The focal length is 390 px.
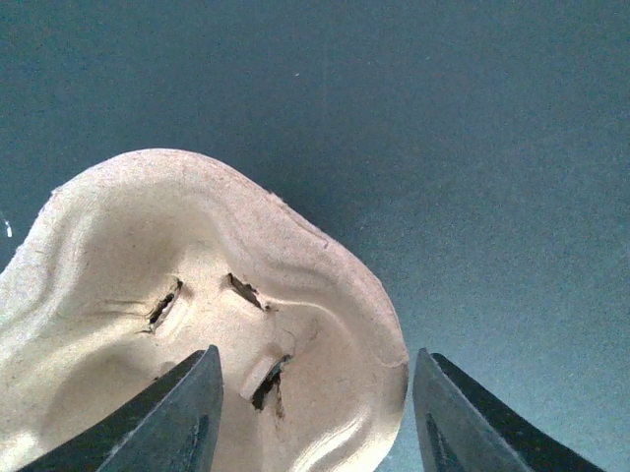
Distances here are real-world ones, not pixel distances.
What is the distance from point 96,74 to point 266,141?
0.078m

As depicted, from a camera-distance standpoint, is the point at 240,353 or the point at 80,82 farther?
the point at 80,82

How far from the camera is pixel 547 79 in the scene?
0.475ft

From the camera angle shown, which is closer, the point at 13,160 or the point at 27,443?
the point at 27,443

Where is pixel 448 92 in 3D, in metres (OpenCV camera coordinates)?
(0.051, -0.056, 0.148)

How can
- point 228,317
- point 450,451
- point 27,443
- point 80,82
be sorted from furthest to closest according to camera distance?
point 80,82 > point 228,317 > point 27,443 > point 450,451

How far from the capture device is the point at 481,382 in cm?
15.3

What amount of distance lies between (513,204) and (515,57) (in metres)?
0.056

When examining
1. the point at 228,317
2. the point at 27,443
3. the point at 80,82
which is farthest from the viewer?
the point at 80,82

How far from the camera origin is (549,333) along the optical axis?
5.90 inches

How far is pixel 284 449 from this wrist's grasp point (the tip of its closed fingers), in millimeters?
31

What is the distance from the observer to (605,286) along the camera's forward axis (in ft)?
0.482

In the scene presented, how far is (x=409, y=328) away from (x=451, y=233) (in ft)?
0.135

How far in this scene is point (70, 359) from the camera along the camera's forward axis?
110 mm

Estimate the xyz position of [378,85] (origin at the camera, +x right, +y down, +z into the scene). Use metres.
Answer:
(0.024, -0.060, 0.150)

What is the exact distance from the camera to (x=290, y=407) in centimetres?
11.6

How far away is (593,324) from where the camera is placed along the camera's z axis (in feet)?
0.486

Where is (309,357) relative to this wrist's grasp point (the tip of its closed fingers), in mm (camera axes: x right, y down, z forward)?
(-3, 5, 27)

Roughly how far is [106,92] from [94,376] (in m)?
0.113

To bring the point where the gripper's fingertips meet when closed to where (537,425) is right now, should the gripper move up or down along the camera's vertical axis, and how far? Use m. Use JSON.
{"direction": "down", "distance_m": 0.041}

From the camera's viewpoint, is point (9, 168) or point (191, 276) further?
point (9, 168)

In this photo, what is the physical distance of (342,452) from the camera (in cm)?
9.7

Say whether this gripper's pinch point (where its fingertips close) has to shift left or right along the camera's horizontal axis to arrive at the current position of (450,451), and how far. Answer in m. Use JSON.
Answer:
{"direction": "right", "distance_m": 0.026}

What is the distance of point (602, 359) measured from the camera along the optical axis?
0.149 m

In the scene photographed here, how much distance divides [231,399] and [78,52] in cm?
15.4

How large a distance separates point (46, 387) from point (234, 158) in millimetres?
99

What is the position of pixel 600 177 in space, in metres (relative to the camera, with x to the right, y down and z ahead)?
(0.108, -0.023, 0.145)
